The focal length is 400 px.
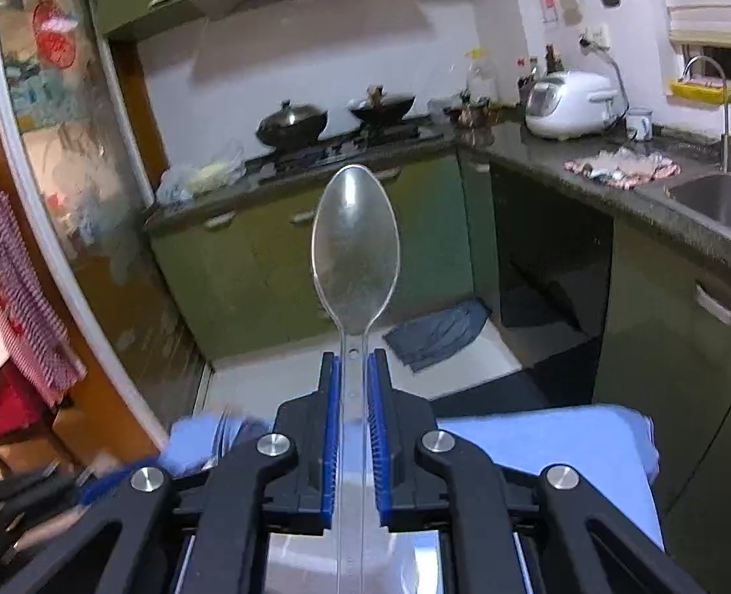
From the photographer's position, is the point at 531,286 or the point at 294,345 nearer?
the point at 531,286

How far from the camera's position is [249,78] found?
1696 mm

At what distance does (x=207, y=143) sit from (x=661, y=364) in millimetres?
2028

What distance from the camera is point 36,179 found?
81.3cm

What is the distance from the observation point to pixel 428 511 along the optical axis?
70 millimetres

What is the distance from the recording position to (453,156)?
1.494 meters

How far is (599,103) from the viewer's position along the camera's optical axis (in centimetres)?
103.2

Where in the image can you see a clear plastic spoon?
(355, 257)

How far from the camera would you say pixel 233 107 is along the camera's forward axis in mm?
1752

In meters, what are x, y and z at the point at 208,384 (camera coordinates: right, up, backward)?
(-0.734, -0.423, -1.771)

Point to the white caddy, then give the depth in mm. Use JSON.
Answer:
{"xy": [298, 577], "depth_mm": 223}

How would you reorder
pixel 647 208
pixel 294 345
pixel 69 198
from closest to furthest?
pixel 647 208, pixel 69 198, pixel 294 345

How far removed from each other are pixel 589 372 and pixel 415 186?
951 mm

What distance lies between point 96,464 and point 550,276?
6.372 feet

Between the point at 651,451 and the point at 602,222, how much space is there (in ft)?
1.815

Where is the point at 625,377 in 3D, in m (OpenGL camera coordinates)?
(0.612, -0.199, -0.795)

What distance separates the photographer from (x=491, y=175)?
1249 mm

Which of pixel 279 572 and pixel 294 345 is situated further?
pixel 294 345

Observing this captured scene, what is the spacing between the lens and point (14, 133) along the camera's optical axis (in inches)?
26.71

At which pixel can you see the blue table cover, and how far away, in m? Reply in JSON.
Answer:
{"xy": [547, 440], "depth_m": 0.392}
